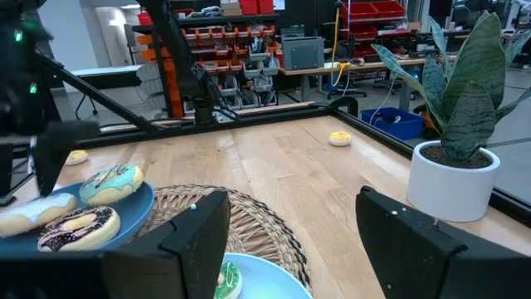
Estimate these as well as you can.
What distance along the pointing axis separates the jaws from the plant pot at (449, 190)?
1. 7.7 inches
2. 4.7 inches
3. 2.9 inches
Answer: 1. 7.7 inches
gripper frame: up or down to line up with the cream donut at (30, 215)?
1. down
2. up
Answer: 1. down
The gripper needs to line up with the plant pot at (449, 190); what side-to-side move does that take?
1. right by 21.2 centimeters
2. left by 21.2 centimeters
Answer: 1. right by 21.2 centimeters
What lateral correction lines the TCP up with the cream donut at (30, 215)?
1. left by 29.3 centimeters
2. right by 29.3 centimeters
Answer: 1. left by 29.3 centimeters
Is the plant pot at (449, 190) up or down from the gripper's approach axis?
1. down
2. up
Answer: 1. down
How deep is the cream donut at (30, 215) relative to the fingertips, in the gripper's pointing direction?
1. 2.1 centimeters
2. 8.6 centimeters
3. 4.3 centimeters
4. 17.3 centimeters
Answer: 4. 17.3 centimeters
